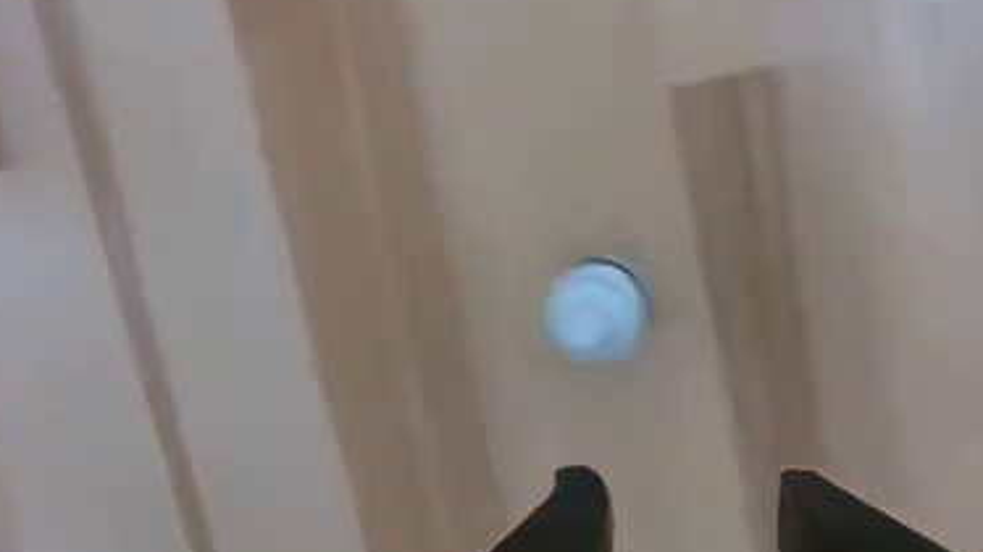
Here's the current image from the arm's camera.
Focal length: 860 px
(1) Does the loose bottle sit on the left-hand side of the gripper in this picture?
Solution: Yes.
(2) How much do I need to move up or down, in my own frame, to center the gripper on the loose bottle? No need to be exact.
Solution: From the hand camera's perspective, the loose bottle is offset from the gripper centerline by 10 millimeters up.
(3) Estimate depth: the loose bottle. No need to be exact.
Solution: The camera is separated from the loose bottle by 150 millimeters.
